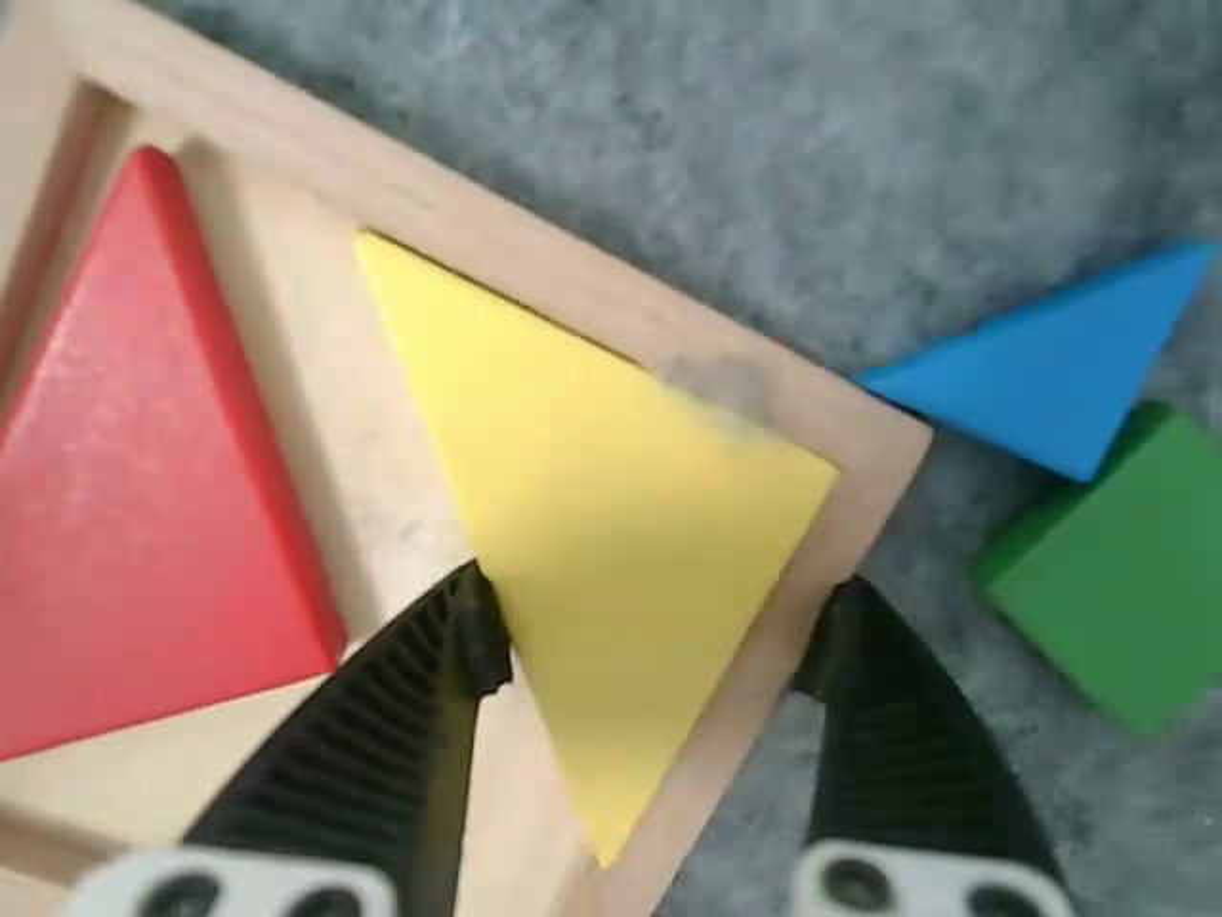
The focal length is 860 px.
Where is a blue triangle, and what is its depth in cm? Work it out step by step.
Position in the image: (1051, 373)
Endpoints: (1031, 305), (1097, 467)
Apparent size = √((1097 − 1031)² + (467 − 305)²) = 175 px
Physical size ≈ 2.3 cm
Distance from the camera = focal length × physical size ÷ apparent size = 860 × 2.3 ÷ 175 = 11.3 cm
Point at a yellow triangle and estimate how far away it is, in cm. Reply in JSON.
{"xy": [611, 478], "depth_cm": 11.6}
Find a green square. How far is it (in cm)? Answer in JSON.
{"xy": [1127, 575], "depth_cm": 12.1}
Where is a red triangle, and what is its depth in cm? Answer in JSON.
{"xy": [134, 459], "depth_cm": 11.4}
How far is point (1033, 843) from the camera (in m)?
0.078
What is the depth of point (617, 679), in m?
0.125
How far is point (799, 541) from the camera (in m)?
0.119
